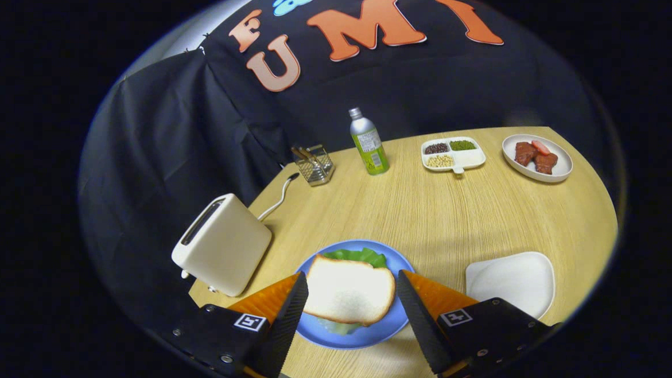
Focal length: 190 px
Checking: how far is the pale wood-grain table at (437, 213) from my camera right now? ~30.2 cm
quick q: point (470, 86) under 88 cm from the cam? yes
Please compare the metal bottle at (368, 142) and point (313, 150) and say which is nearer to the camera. the metal bottle at (368, 142)
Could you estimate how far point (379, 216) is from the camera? ~36.7 cm
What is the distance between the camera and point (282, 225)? ~49.0 cm
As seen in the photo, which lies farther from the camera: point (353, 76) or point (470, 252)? point (353, 76)
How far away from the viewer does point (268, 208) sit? ~58.0 cm
